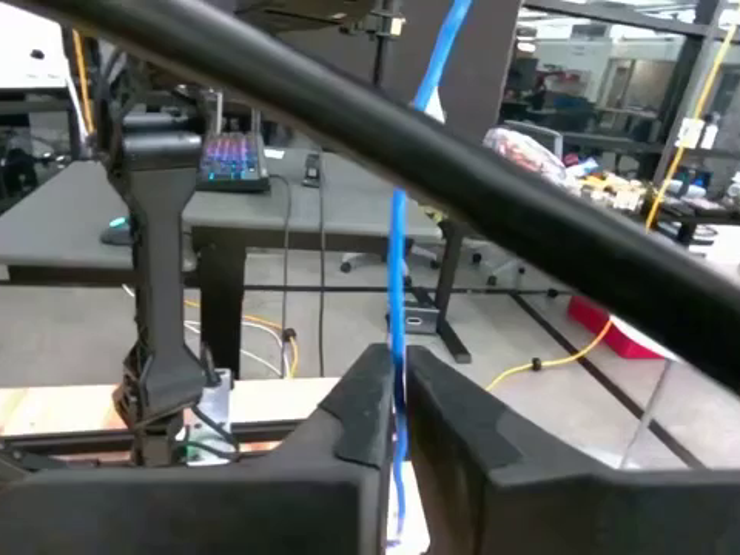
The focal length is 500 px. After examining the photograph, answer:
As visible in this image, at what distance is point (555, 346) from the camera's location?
259.5 centimetres

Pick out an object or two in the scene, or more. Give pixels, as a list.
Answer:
- blue wire [401,232]

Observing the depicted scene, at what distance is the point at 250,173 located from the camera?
933mm

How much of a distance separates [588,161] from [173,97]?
2.23 m

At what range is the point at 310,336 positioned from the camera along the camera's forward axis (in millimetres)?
2346

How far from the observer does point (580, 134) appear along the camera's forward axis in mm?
3685

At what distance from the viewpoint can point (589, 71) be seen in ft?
11.93

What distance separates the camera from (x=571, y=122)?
3.76 meters

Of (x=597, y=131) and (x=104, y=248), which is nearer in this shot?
(x=104, y=248)

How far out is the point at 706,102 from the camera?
151.24 inches

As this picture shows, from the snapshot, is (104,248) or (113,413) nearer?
(113,413)

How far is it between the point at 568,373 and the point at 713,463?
63.5 centimetres

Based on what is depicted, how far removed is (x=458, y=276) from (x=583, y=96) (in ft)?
5.74

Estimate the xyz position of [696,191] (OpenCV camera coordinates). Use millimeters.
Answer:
(1622, -426, 2518)

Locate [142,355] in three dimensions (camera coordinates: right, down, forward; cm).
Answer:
(-23.8, 8.1, 51.0)

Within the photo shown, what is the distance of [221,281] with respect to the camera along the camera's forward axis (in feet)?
2.84

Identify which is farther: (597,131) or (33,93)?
(597,131)

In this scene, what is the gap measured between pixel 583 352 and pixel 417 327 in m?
0.84
